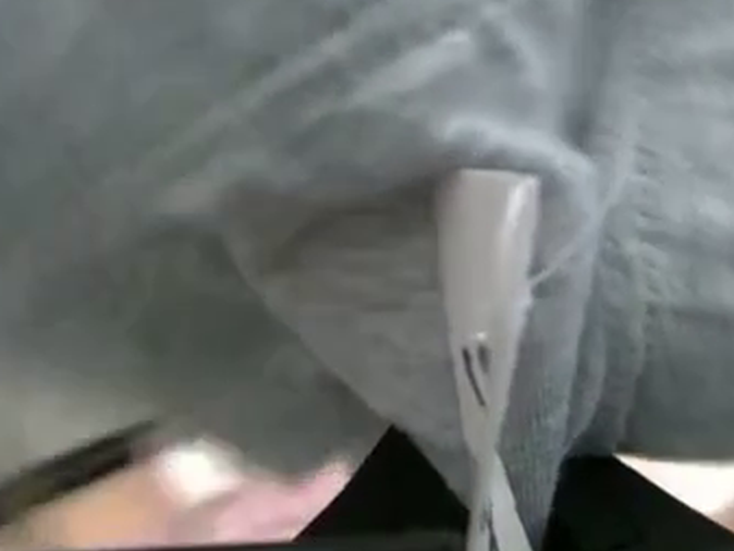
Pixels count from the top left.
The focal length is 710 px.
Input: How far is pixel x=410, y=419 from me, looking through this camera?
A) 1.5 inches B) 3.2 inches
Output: B
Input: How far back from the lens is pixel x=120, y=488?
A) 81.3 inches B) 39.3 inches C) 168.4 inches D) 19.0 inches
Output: D
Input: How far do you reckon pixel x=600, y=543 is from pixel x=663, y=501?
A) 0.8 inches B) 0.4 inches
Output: B
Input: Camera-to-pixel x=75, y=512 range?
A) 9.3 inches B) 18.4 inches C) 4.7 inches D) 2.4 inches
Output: B
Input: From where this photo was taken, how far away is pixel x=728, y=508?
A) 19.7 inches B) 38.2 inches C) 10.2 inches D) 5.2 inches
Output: A
